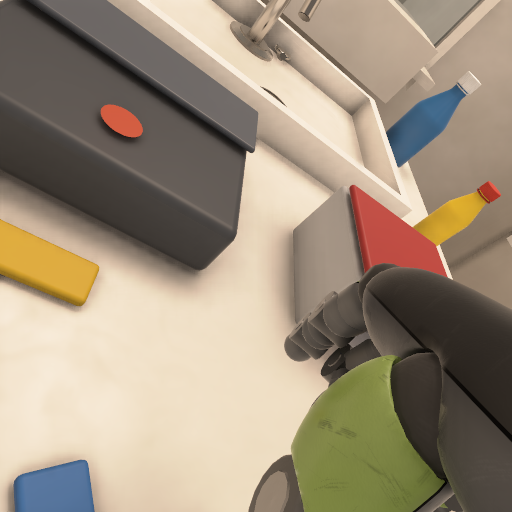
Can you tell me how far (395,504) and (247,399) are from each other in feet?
0.671

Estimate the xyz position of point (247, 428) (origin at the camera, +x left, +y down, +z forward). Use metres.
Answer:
(0.005, 0.109, 0.263)

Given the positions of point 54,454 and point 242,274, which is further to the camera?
point 242,274

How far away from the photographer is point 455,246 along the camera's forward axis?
1.740 meters

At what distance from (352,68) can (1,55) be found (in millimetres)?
936

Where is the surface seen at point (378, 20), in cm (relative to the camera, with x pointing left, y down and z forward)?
(-27.7, -53.2, 94.6)

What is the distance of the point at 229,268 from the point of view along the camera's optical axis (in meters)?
0.339

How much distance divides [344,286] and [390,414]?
239mm

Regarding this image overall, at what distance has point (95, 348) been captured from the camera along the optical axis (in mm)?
231

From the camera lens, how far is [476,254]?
175.0 cm

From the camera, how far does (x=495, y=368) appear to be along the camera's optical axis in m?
0.070

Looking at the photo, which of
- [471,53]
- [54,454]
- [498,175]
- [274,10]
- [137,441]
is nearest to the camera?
[54,454]

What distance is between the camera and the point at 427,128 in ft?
2.416

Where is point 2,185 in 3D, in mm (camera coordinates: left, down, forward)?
(153, -43, 253)

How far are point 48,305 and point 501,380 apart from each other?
8.75 inches

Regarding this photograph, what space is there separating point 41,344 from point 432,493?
0.198 m

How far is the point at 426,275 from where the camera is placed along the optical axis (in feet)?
0.375

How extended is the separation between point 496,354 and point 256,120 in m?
0.342

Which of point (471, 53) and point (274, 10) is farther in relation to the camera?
point (471, 53)

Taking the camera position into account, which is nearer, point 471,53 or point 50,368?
point 50,368

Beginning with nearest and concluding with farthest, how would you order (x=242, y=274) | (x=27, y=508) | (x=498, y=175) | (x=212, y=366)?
(x=27, y=508) → (x=212, y=366) → (x=242, y=274) → (x=498, y=175)

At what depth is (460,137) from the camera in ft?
4.578

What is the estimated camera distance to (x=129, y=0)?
40.7cm
